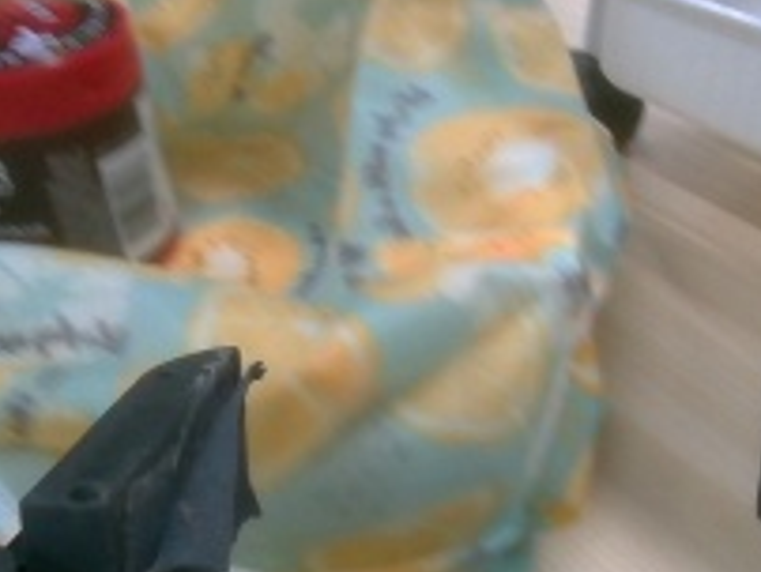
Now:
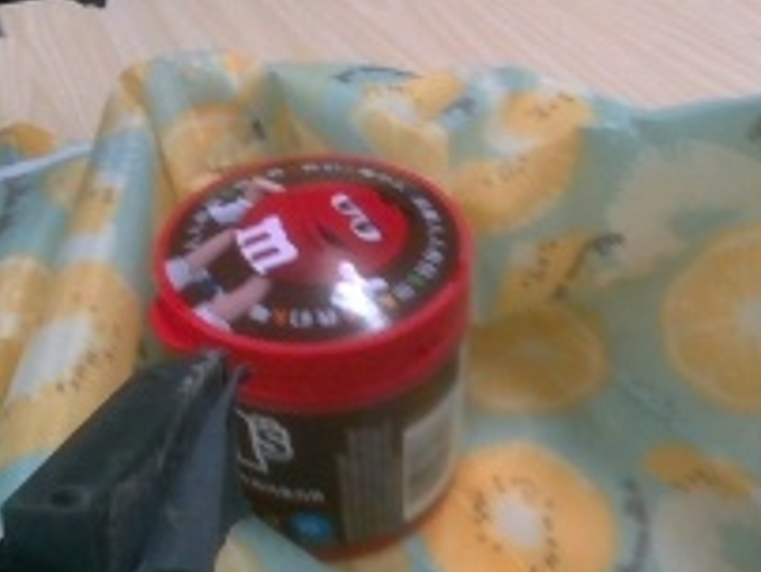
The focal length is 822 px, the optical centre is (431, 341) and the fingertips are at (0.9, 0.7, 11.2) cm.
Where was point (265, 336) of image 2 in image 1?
out of view
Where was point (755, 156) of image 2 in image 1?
out of view
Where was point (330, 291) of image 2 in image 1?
[10, 42]
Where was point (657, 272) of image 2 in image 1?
[308, 64]
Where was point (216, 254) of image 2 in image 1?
out of view
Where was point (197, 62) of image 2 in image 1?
out of view
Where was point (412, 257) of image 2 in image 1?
[76, 23]
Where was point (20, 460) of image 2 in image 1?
out of view
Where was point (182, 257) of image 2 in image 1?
out of view
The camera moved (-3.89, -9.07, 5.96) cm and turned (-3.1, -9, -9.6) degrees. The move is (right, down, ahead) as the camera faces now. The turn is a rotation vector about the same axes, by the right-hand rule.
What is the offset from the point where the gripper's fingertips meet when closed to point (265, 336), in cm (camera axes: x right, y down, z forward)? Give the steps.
Match in image 1: out of view, so can't triangulate
Estimated depth ≈ 15.0 cm
Right of the camera = (x - centre x) · depth / focal length = (265 - 431) · 15.0 / 822 = -3.0 cm
Down from the camera = (y - centre y) · depth / focal length = (336 - 341) · 15.0 / 822 = -0.1 cm
From the fingertips = (right, down, depth) - fingertips = (-3.0, -0.1, 15.0) - (0.9, 0.7, 11.2) = (-3.9, -0.8, 3.8) cm
Between the fingers? no
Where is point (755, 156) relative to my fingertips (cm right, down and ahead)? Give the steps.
Match in image 1: out of view, so can't triangulate
Estimated depth ≈ 17.3 cm
Right of the camera = (x - centre x) · depth / focal length = (755 - 431) · 17.3 / 822 = 6.8 cm
Down from the camera = (y - centre y) · depth / focal length = (156 - 341) · 17.3 / 822 = -3.9 cm
From the fingertips = (right, down, depth) - fingertips = (6.8, -3.9, 17.3) - (0.9, 0.7, 11.2) = (5.9, -4.6, 6.1) cm
Between the fingers? no
